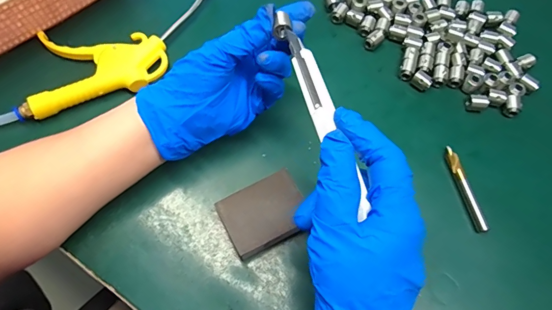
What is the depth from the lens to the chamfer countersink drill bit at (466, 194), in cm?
34.3
